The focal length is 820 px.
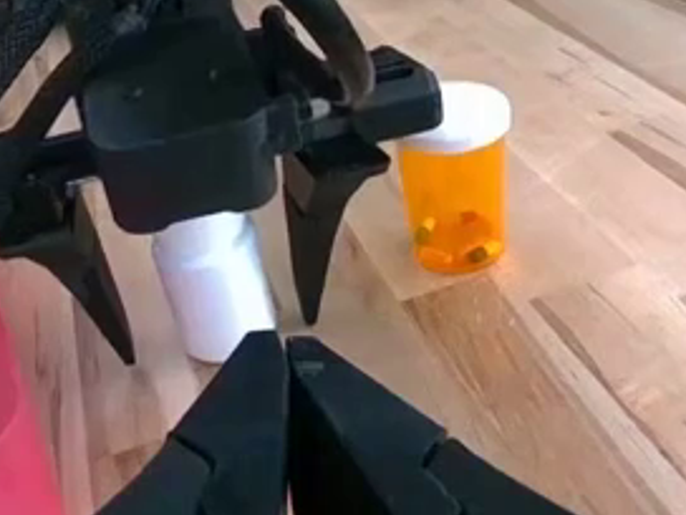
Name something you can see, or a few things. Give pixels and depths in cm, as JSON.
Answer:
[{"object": "upright white pill bottle", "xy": [213, 281], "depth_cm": 29.5}, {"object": "amber-orange bottle", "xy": [457, 170], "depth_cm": 31.3}]

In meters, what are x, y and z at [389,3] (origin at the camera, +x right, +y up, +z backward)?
(0.032, 0.182, -0.588)

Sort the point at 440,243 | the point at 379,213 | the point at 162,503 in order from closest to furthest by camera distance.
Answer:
1. the point at 162,503
2. the point at 440,243
3. the point at 379,213

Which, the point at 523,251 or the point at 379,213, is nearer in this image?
the point at 523,251

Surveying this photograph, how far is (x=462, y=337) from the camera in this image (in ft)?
1.031

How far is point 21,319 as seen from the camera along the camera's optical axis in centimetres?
36.0

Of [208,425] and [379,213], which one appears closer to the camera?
[208,425]

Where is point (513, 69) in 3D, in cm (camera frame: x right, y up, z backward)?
(9.5, 10.8, -48.0)

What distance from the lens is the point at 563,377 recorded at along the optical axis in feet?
0.961

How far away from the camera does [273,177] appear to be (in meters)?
0.226

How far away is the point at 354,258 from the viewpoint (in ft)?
1.178

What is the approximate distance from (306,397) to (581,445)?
0.204m

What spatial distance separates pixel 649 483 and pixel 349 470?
0.209 m

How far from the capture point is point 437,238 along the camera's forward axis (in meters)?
0.338

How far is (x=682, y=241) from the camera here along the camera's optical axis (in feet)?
1.121

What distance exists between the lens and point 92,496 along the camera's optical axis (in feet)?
0.894

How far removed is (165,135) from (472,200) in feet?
0.498

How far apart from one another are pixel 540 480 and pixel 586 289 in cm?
9.3
